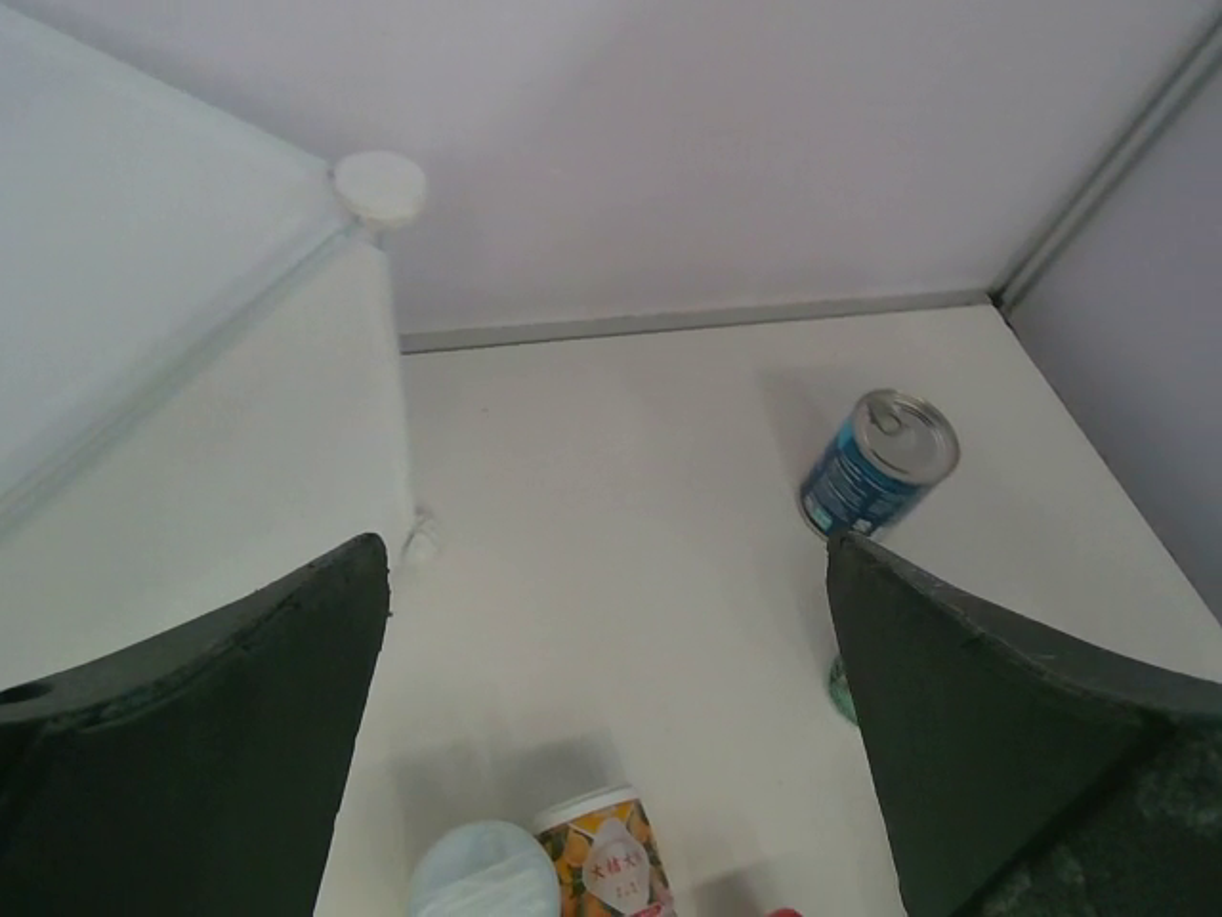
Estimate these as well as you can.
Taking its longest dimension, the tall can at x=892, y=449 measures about 5 inches.
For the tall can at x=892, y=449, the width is 3 inches.
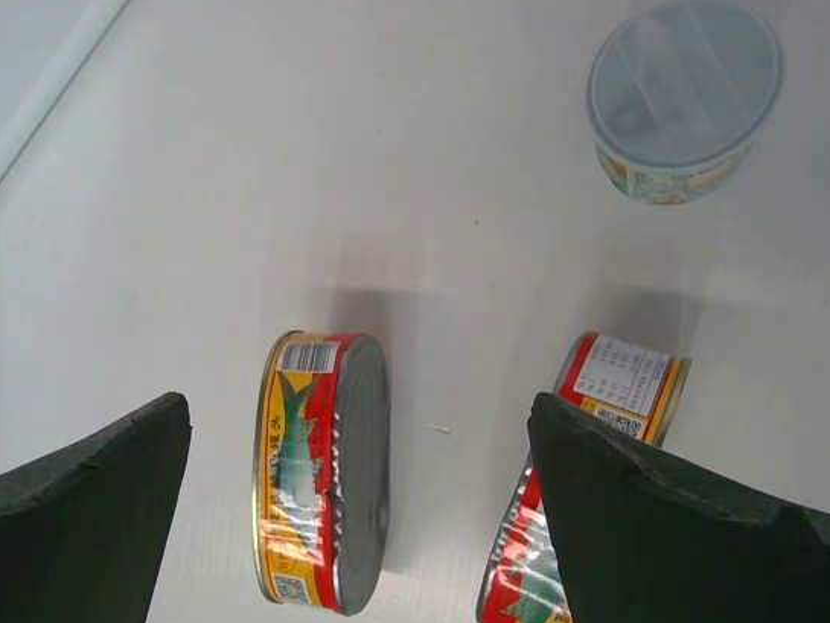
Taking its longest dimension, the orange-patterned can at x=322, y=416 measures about 5 inches.
